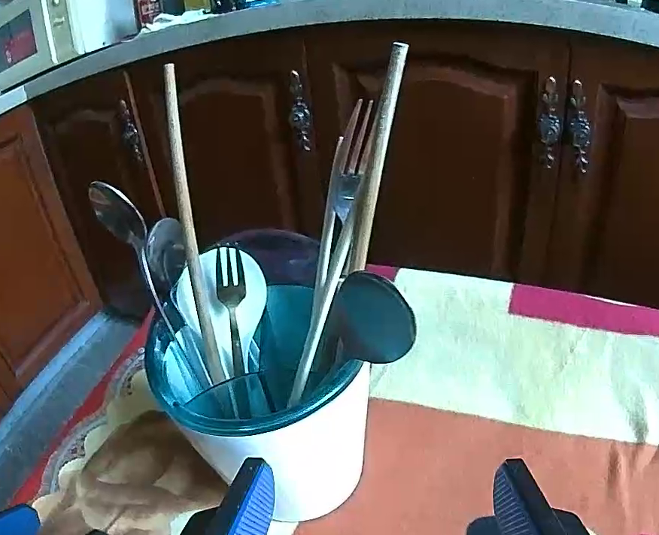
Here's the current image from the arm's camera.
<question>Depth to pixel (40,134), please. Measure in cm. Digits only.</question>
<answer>101.7</answer>
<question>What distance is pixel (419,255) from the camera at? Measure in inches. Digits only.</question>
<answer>32.7</answer>
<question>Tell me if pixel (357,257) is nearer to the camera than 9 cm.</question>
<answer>No</answer>
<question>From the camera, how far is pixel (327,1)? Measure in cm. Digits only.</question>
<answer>61.9</answer>
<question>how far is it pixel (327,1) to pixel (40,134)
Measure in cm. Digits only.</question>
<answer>84.5</answer>
